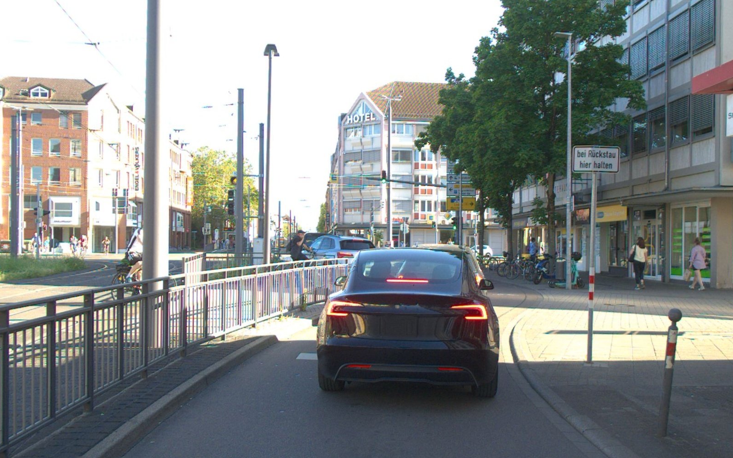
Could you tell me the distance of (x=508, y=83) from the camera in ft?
91.3

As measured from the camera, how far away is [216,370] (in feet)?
26.4

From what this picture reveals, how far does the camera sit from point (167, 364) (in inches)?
322

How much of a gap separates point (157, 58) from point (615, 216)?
978 inches

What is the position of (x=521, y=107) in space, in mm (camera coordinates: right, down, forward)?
(6435, -4816, 30869)

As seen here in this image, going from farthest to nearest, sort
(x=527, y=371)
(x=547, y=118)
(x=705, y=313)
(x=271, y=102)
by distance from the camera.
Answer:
(x=547, y=118)
(x=705, y=313)
(x=271, y=102)
(x=527, y=371)

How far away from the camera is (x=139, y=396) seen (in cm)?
659

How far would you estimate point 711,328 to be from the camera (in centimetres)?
1354

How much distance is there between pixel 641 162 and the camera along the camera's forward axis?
3217 centimetres

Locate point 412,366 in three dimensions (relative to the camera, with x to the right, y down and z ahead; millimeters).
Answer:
(422, 1192, 6742)

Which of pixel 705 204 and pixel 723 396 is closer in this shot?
pixel 723 396

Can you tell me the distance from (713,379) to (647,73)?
85.0 ft

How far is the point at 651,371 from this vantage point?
878 centimetres

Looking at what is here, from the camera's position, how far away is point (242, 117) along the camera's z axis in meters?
25.9

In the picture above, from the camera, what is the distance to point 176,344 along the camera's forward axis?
842 cm

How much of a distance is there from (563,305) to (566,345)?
7275 millimetres

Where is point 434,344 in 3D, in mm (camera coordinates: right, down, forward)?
(622, 1009, 6789)

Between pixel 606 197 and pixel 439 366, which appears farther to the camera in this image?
pixel 606 197

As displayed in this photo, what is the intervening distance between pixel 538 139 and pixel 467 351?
1059 inches

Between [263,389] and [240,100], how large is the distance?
19529 mm

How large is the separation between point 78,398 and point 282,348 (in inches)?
180

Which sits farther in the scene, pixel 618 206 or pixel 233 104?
pixel 618 206

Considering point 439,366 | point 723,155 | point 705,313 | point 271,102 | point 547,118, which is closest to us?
point 439,366
